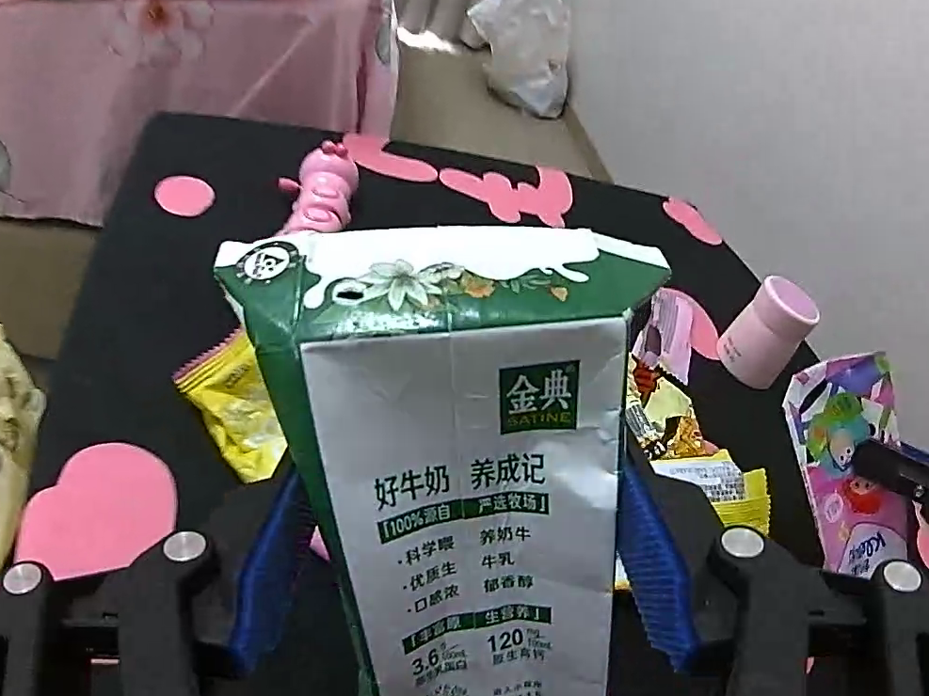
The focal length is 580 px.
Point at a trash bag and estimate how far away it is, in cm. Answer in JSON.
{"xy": [523, 19], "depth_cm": 172.8}
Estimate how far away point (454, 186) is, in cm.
44.5
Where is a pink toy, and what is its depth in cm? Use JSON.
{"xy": [330, 176], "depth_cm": 35.2}
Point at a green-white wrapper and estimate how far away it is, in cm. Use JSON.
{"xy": [445, 375], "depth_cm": 9.1}
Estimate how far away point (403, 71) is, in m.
1.877
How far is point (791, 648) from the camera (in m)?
0.053
